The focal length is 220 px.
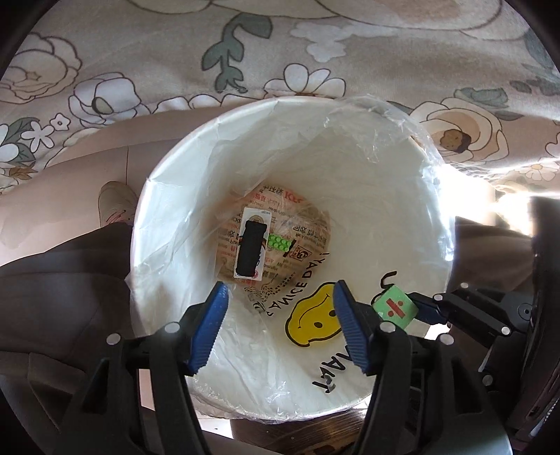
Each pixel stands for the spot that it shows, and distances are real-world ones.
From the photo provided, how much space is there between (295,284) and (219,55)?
1.044 feet

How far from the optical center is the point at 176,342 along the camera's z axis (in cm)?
6.5

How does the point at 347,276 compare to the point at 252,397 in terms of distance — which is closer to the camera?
the point at 252,397

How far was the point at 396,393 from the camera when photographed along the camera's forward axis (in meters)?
0.044

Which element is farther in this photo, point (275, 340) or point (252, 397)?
point (275, 340)

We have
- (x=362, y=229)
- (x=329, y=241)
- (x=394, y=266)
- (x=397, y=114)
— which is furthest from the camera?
(x=329, y=241)

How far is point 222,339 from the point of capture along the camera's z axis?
172mm

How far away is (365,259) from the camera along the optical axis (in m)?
0.265

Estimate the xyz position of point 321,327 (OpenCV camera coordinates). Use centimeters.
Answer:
(4.8, 11.6, 24.2)

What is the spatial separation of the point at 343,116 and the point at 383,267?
7.38 inches

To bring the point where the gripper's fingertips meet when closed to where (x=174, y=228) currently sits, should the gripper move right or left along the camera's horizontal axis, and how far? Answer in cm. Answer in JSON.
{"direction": "left", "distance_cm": 6.7}

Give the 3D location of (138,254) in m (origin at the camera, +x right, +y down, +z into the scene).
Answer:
(-0.071, 0.011, 0.089)

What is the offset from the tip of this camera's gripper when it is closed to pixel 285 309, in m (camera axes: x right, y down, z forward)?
(0.005, 0.074, 0.162)

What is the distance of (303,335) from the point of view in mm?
239

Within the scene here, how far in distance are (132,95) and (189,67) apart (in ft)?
0.112

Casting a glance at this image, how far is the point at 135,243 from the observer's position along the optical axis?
8.7 cm

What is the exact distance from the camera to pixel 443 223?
0.129 m

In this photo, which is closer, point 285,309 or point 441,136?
point 441,136

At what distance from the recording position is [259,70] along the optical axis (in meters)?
0.080

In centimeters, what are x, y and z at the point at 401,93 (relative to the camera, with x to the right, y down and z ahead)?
(6.6, -7.7, 8.6)

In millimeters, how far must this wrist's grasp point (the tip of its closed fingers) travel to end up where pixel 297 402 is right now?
112

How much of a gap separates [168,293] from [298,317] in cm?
19.2

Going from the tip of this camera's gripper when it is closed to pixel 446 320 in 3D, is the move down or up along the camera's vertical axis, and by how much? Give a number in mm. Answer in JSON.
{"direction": "down", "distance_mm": 24}

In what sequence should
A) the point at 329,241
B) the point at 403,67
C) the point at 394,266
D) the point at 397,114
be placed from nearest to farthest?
1. the point at 403,67
2. the point at 397,114
3. the point at 394,266
4. the point at 329,241

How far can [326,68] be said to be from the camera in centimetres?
7.9

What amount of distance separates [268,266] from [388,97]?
1.073ft

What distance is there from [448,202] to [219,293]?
17.1 cm
